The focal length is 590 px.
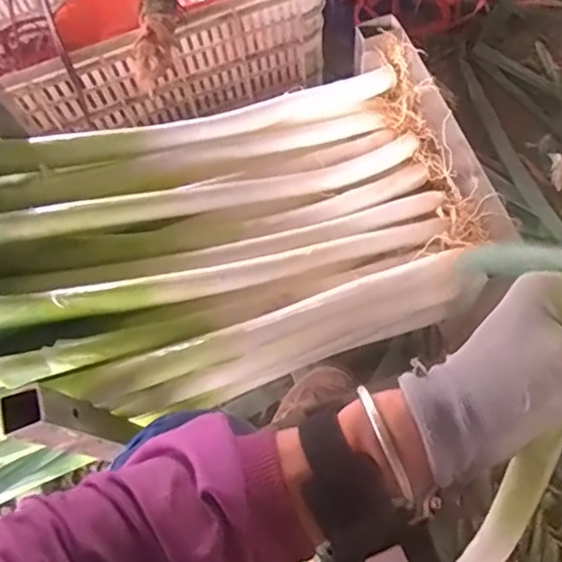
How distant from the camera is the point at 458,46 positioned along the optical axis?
98.9 centimetres

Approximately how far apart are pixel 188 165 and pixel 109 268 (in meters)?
0.124

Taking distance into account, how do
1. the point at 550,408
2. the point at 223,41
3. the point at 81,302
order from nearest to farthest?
the point at 550,408
the point at 81,302
the point at 223,41

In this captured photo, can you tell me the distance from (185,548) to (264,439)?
2.43 inches

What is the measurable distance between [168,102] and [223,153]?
0.904 feet

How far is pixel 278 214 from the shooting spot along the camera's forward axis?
549 millimetres

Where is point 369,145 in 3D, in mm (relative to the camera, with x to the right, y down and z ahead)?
(88, -135, 578)

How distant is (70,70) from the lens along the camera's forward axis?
2.209 ft

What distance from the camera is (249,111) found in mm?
579

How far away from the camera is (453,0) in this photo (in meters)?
0.976

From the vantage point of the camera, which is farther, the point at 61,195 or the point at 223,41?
the point at 223,41

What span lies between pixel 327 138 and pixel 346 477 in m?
0.385

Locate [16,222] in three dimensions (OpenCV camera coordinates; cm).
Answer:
(-20.6, -4.7, 47.9)

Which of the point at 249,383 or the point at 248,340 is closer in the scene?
the point at 248,340

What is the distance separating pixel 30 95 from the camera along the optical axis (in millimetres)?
676

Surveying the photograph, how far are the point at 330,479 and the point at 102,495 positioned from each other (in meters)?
0.106

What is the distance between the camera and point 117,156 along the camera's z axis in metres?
0.536

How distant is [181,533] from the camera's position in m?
0.278

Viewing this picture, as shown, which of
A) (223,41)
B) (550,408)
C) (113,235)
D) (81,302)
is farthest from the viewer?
(223,41)

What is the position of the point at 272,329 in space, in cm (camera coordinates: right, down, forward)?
(-0.6, 3.8, 48.7)

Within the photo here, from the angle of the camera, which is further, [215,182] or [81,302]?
[215,182]

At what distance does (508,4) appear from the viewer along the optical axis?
96.9 cm

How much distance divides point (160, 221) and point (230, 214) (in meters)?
0.063
